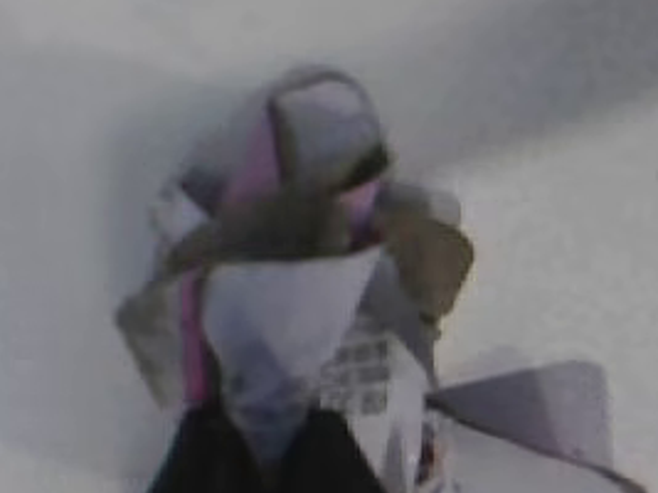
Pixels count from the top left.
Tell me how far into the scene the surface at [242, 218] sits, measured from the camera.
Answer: Roughly 11 cm.
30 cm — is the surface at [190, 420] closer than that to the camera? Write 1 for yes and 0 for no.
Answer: 1
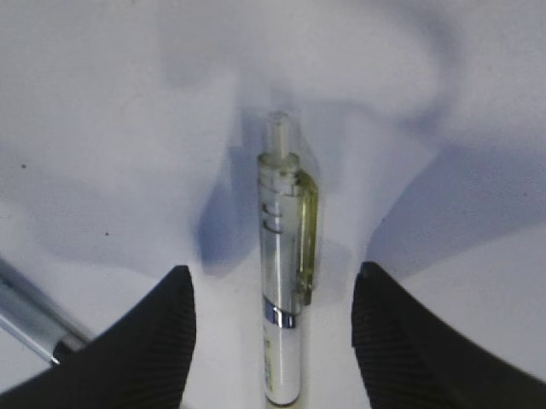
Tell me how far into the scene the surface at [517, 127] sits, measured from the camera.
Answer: Roughly 10 cm.
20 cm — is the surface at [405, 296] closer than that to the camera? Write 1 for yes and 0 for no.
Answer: 1
